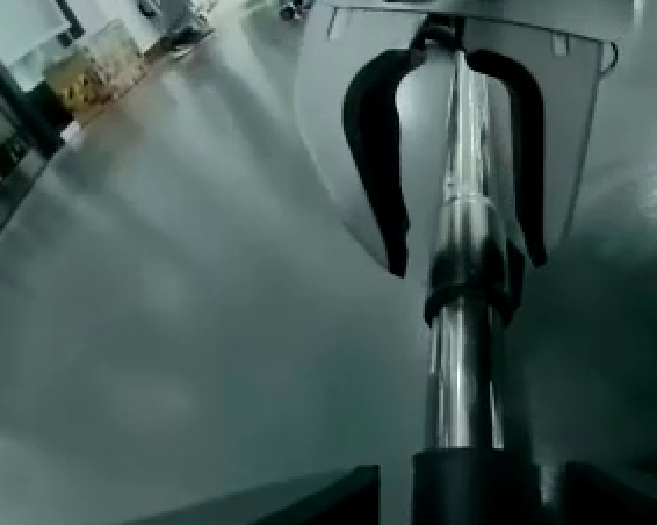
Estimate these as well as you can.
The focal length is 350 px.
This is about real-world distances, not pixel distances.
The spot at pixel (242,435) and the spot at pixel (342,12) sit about 10 in from each other.
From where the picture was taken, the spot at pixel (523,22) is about 4 in away.
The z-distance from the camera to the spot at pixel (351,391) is 9 in.
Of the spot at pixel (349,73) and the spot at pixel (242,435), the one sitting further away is the spot at pixel (242,435).
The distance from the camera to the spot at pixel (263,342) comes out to 12 in.
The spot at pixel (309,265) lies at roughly 13 in from the camera.
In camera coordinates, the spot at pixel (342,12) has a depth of 5 in.
